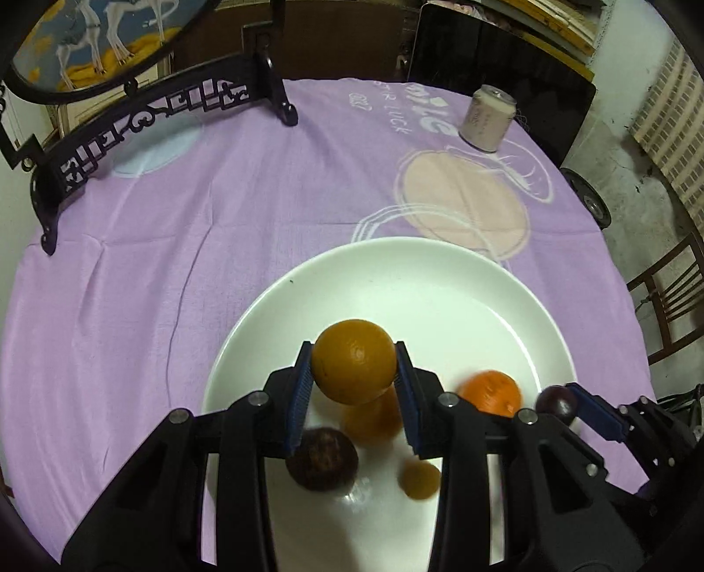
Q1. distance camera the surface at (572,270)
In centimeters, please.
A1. 23.1cm.

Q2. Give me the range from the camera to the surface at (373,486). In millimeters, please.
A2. 129mm.

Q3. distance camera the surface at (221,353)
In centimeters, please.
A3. 12.9cm.

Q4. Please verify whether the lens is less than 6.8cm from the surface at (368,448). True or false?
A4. False.

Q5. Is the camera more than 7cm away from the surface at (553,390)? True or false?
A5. True.

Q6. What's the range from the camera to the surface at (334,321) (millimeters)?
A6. 172mm.

